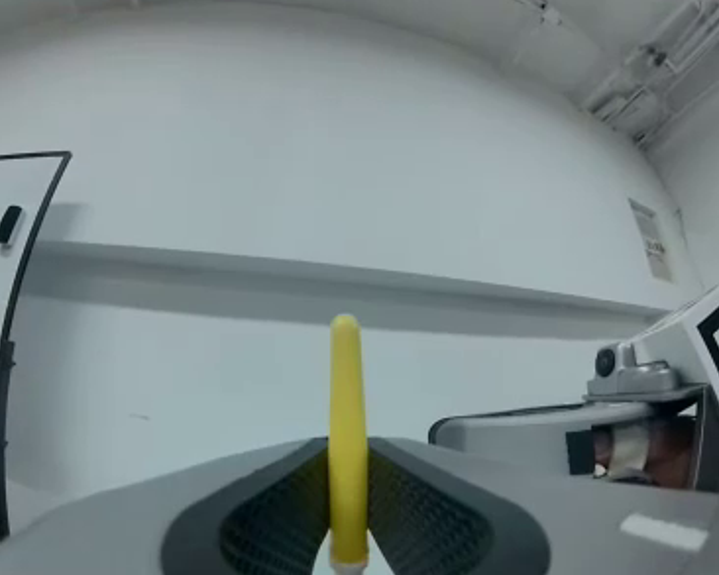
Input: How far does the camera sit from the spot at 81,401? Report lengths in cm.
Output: about 71.0 centimeters
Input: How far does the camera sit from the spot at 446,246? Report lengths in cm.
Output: about 103.7 centimeters
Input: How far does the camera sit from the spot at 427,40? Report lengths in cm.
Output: about 154.9 centimeters
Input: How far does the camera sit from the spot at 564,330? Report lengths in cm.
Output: about 128.5 centimeters
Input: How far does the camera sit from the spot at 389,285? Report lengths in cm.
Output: about 107.7 centimeters
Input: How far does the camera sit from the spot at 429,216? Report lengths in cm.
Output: about 105.8 centimeters
